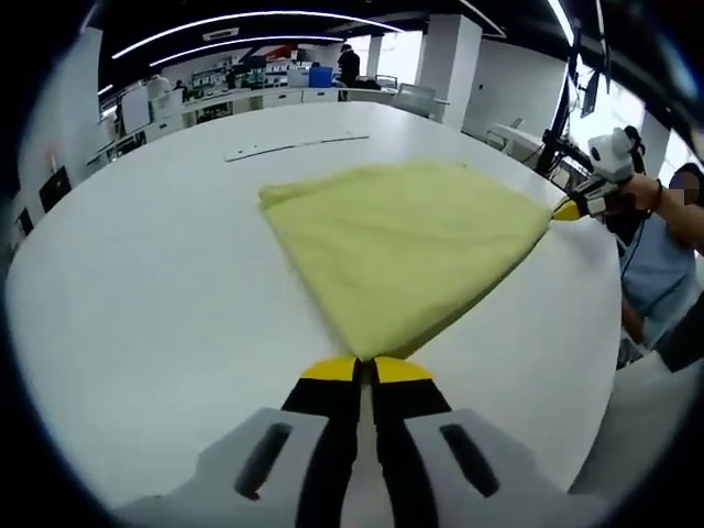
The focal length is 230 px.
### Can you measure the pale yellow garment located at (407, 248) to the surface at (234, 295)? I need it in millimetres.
~141 millimetres.

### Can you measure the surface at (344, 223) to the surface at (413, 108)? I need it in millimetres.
~2792 millimetres.

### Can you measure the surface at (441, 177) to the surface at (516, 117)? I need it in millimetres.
~4941 millimetres.

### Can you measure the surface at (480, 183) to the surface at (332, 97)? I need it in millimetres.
~2321 millimetres.

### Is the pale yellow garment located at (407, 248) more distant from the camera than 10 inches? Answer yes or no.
No.

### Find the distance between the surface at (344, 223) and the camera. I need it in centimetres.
~20.8 centimetres.

